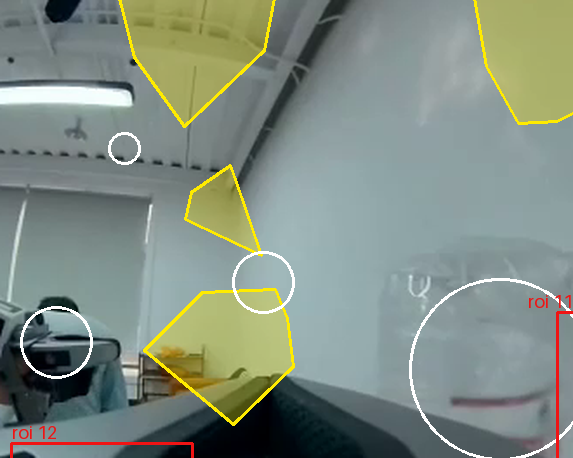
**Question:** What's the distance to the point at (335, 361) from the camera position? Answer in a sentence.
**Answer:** The distance between the lens and the point at (335, 361) is 3.0 ft.

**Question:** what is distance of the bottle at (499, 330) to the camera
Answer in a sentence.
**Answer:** From where the picture was taken, the bottle at (499, 330) is about 0.7 ft away.

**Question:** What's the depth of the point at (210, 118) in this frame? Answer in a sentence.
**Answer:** The z-distance from the camera to the point at (210, 118) is 7.2 ft.

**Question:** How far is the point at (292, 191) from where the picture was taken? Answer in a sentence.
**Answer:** Along the camera's viewing axis, the point at (292, 191) is 5.1 ft out.

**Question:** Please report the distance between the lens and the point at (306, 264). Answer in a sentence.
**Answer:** In camera coordinates, the point at (306, 264) has a depth of 4.2 ft.

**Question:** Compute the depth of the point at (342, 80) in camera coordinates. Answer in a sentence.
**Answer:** Measured from the camera, the point at (342, 80) is 3.7 ft away.

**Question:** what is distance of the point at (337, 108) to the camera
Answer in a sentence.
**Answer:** The camera's distance to the point at (337, 108) comes out to 3.8 ft.

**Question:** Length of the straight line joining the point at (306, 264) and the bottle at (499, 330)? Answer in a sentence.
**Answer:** Going straight from the point at (306, 264) to the bottle at (499, 330) covers 3.5 ft.

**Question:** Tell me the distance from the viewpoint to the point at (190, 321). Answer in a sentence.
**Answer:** The camera sees the point at (190, 321) at a depth of 8.3 ft.

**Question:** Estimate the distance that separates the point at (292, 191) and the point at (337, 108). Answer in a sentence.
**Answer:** The point at (292, 191) and the point at (337, 108) are 1.8 ft apart.

